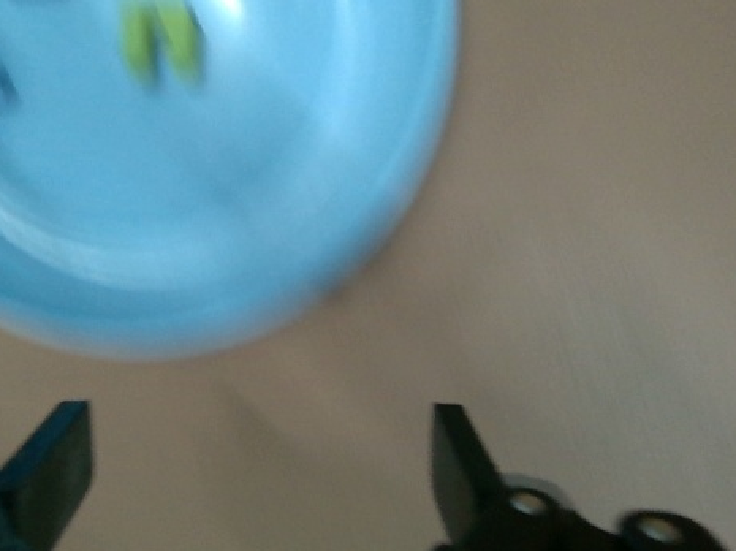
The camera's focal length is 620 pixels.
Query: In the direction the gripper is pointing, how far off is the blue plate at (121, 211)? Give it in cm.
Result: 4.6 centimeters along the approach axis.
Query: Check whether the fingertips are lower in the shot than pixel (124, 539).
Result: No.
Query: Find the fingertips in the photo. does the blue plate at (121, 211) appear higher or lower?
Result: In the photo, the blue plate at (121, 211) appears higher than the fingertips.
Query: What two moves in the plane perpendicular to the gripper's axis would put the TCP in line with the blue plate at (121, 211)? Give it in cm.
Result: You'd move 5.0 centimeters left and 5.8 centimeters up.
